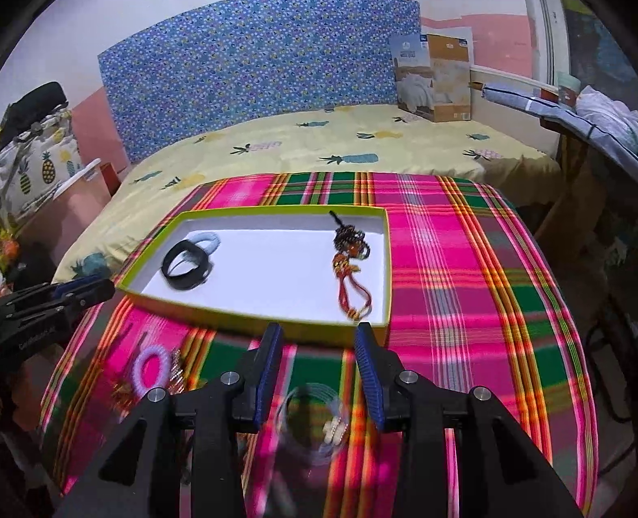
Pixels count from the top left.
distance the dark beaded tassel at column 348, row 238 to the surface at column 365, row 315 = 8.7 cm
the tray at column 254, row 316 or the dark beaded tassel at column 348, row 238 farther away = the dark beaded tassel
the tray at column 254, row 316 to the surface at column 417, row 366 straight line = 12.5 cm
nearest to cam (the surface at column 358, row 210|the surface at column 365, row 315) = the surface at column 365, row 315
